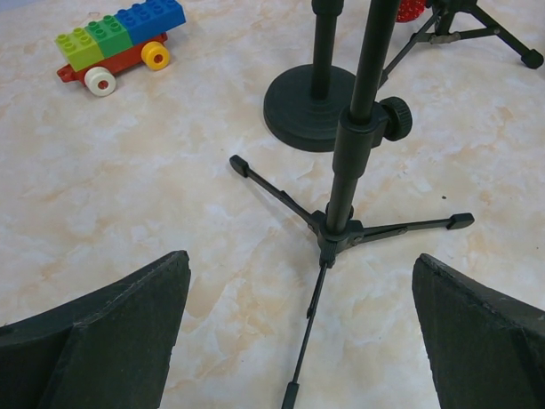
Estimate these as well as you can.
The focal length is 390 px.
<question>Robot, how far forward along the tool axis is the black tripod stand seen at [372, 120] from your fingertips? Reply in plain English.</question>
<answer>Along where the gripper points, the separation between its tips and the black tripod stand seen at [372, 120] is 67mm.</answer>
<question>how far forward along the tool axis is the coloured toy brick car seen at [119, 42] relative to the finger tips
Reply in plain English.</question>
<answer>To be level with the coloured toy brick car seen at [119, 42], the gripper must still advance 302mm.</answer>
<question>Need the left-right offset of the black tripod stand seen at [372, 120] wrt the fingertips. Reply in plain English.</question>
<answer>Centering the tool tip on the black tripod stand seen at [372, 120] calls for a sideways translation of 35mm to the right.</answer>
<question>Please say whether the coloured toy brick car seen at [119, 42] lies to the right of the robot's hand.</question>
<answer>No.</answer>
